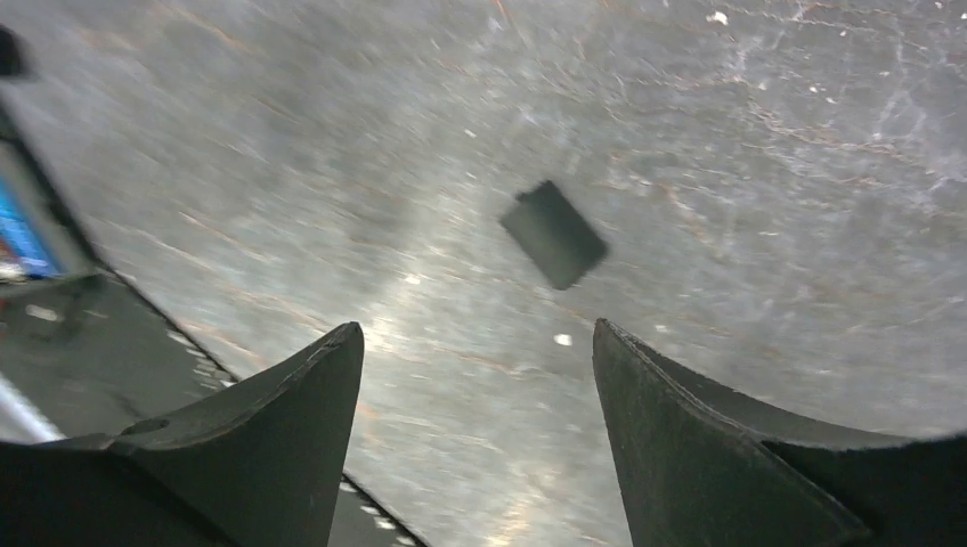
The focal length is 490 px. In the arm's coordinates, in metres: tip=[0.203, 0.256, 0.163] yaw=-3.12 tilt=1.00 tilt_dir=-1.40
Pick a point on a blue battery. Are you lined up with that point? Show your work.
Blue battery: at (31, 255)
Spot straight below the gripper: (534, 327)
Error right in the image ≈ -0.144 m
Error up in the image ≈ 0.025 m
Image right, in the arm's axes = (cos(yaw), sin(yaw)) = (cos(-3.12), sin(-3.12)) = (-1.000, -0.022)
Image up, in the arm's axes = (-sin(yaw), cos(yaw)) = (0.022, -1.000)
Move = error right * image right + error up * image up = -0.144 * (-1.000, -0.022) + 0.025 * (0.022, -1.000) = (0.145, -0.022) m
New position = tip + move = (0.203, 0.256) + (0.145, -0.022) = (0.348, 0.234) m
Distance to move = sqrt(0.145^2 + (-0.022)^2) = 0.147 m
Lined up (within 0.02 m)? 0.147 >= 0.02, so no
